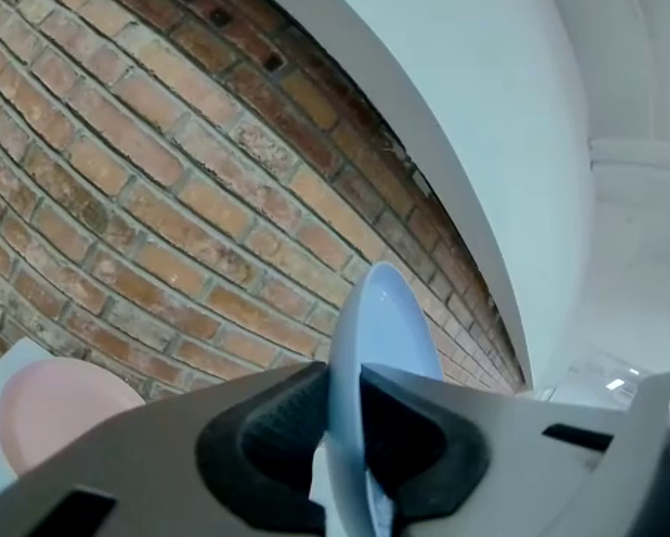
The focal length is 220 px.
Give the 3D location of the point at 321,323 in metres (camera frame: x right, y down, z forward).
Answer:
(-0.027, 0.111, 0.448)

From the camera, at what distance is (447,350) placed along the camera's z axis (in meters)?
0.740

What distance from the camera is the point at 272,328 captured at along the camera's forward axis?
400 millimetres

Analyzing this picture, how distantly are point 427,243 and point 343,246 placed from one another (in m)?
0.232

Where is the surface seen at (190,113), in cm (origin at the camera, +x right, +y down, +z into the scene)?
(-20.6, -21.8, 24.6)

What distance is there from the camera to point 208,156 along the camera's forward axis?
27.6 cm

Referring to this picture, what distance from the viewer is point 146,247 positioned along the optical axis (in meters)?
0.272

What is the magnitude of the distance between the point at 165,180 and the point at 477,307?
37.49 inches

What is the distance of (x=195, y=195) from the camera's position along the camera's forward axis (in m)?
0.284

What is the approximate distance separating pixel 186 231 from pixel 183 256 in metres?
0.039

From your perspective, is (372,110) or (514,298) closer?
(372,110)

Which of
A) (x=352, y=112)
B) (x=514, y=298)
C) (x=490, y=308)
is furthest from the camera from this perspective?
(x=490, y=308)

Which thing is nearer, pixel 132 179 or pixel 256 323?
pixel 132 179

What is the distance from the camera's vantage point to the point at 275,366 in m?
0.429

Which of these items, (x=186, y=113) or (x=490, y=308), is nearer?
(x=186, y=113)

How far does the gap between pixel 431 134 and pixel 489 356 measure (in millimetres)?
1172

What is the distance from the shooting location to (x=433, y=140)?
12.25 inches

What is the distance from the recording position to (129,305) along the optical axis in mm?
279

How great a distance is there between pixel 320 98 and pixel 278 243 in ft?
0.836

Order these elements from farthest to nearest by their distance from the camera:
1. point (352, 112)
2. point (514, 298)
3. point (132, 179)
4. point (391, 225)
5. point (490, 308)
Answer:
point (490, 308), point (514, 298), point (391, 225), point (352, 112), point (132, 179)

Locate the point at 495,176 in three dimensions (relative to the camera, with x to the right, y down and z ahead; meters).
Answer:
(0.304, -0.171, 0.351)

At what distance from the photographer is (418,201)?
0.472 m

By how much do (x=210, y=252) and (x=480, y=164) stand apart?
469 millimetres
